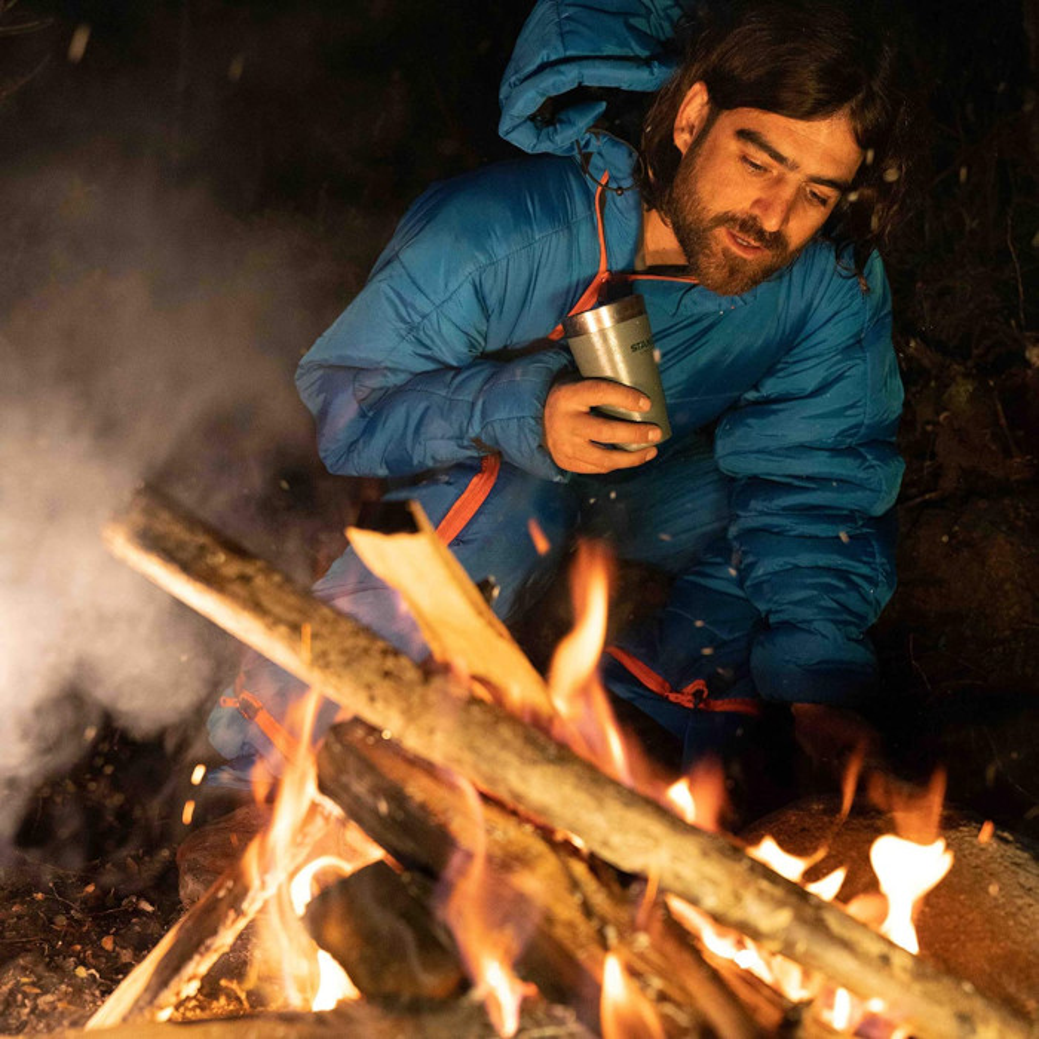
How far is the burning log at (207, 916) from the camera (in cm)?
109.5
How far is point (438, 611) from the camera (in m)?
1.05
